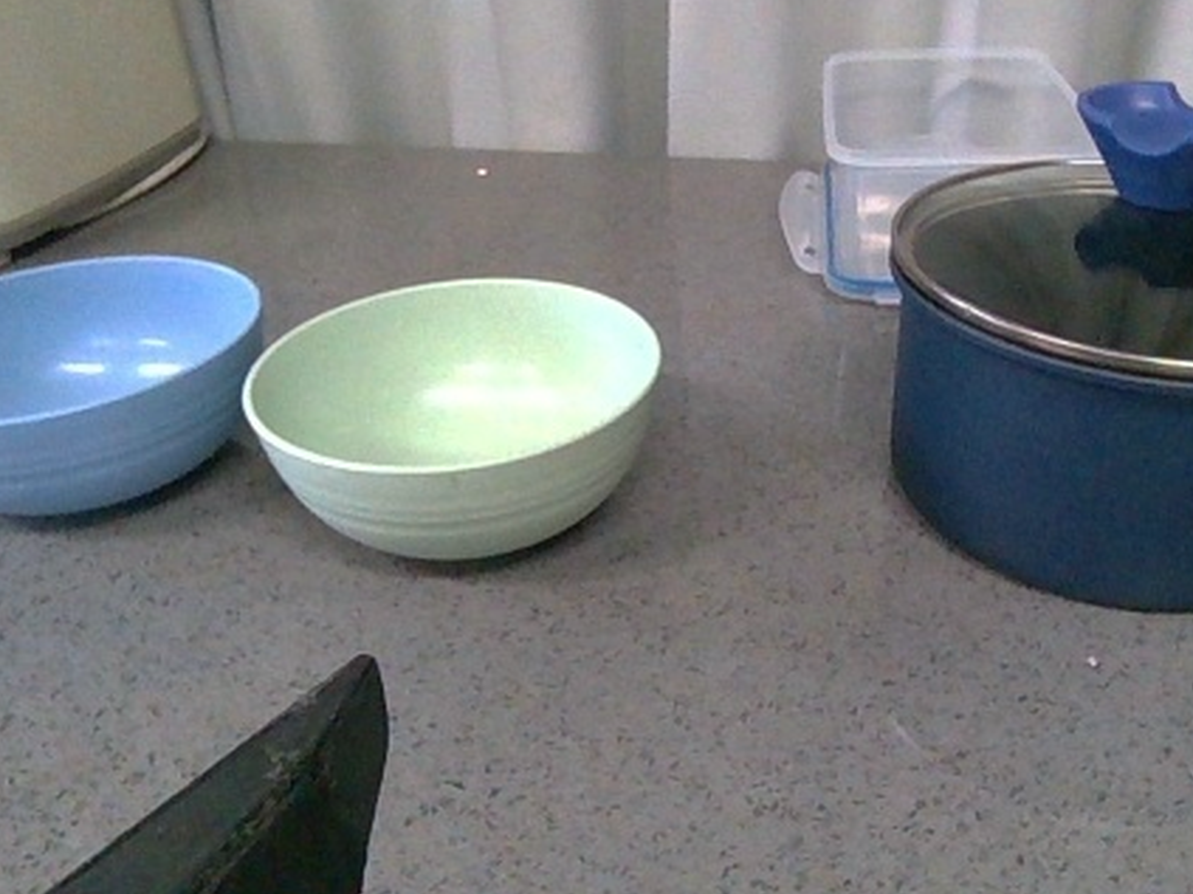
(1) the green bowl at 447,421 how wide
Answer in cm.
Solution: 12 cm
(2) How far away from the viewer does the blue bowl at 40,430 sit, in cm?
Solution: 33 cm
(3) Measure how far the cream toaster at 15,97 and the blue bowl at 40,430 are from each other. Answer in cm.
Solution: 32 cm
